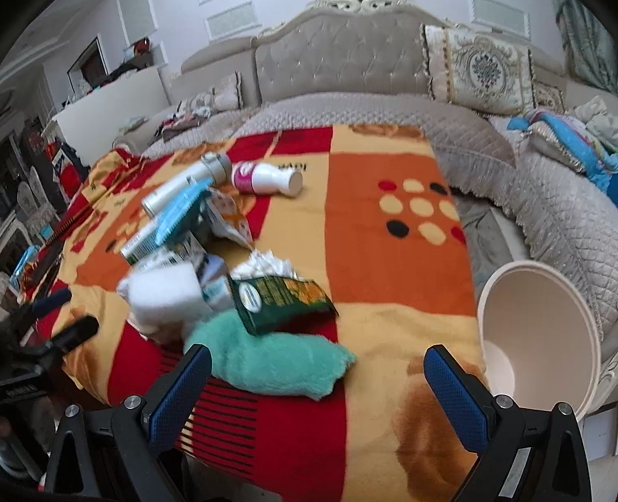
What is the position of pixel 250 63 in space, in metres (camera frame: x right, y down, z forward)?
(-0.423, -1.375, 1.432)

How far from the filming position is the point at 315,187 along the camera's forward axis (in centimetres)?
38.1

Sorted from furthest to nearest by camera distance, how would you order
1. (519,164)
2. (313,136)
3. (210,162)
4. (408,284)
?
(519,164) > (313,136) > (210,162) > (408,284)

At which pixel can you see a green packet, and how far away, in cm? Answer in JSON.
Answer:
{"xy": [282, 298], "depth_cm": 19.0}

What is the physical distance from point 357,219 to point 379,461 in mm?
261

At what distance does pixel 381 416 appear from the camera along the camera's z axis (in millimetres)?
153

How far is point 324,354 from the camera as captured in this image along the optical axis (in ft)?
0.534

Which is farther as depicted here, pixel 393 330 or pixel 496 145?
pixel 496 145

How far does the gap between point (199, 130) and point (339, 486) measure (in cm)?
160.4

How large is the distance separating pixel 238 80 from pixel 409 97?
117.7cm

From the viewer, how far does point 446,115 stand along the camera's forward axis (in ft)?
3.018

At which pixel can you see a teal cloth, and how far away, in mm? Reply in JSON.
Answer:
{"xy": [270, 361], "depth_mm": 161}

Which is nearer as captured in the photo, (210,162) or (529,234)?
(210,162)

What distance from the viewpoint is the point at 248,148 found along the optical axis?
1.882 ft

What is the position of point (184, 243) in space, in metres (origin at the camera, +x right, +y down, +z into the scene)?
(-0.131, -0.010, 0.246)

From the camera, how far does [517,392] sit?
13.42 inches

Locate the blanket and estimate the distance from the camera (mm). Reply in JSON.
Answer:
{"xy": [398, 239], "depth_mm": 276}

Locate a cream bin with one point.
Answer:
[537, 333]

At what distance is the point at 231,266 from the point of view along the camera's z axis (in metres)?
0.291

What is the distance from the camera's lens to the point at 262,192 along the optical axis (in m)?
0.379

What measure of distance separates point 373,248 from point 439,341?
124 mm
